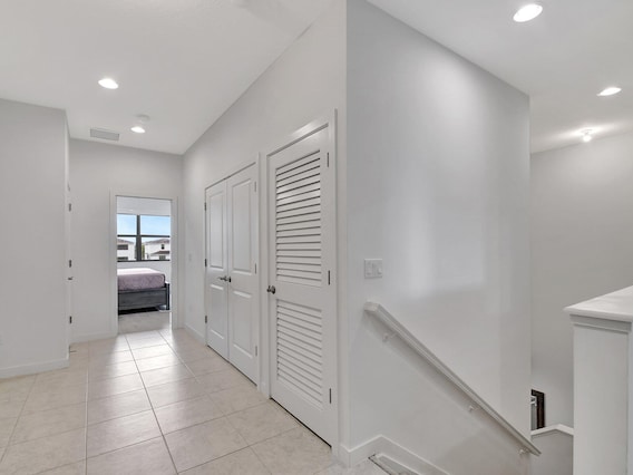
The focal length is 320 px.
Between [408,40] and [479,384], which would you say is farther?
[479,384]

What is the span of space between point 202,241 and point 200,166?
104 centimetres

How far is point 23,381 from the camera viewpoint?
2982 millimetres

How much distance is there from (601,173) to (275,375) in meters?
5.21

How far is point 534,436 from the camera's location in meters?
4.40

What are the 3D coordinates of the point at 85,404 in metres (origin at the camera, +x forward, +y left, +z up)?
(2.58, 1.94, -1.39)

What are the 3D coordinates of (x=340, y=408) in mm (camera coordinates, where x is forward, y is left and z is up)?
(1951, -142, -1042)

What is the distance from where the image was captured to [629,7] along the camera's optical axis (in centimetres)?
216

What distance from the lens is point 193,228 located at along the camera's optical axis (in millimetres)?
4622

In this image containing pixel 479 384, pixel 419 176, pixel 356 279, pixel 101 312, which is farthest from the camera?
pixel 101 312

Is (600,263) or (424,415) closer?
(424,415)

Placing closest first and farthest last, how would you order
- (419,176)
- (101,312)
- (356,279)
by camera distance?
1. (356,279)
2. (419,176)
3. (101,312)

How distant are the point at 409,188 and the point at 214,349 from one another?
3.07m

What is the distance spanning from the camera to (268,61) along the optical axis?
2.63 meters

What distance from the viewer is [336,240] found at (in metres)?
1.97

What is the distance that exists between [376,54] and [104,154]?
4261mm

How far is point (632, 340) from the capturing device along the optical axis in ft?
3.27

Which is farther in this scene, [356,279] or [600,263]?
[600,263]

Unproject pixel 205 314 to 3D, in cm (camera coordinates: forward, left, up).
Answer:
(412, 146, -102)

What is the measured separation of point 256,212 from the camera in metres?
2.85

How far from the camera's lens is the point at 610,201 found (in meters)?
4.60

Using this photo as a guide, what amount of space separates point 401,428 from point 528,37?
2.93 metres

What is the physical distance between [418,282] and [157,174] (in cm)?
438
